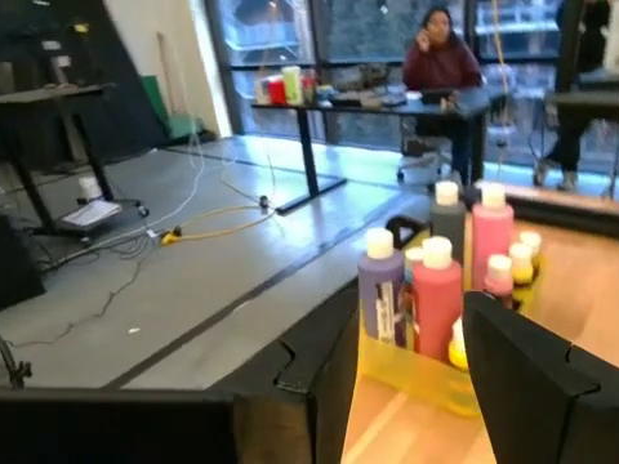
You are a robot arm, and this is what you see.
If someone who confuses left with right were asked to point at the object on the left here, which would they point at, the tall pink bottle at (491,214) or the purple bottle at (381,262)?
A. the tall pink bottle
B. the purple bottle
A.
Keeping the tall pink bottle at (491,214) visible while masking the purple bottle at (381,262), from which side of the image should a card slide in: left or right?
A. left
B. right
A.
Would shoving the yellow tray at (432,380) rightward bring it closer to the middle of the picture?
A. no
B. yes
A.
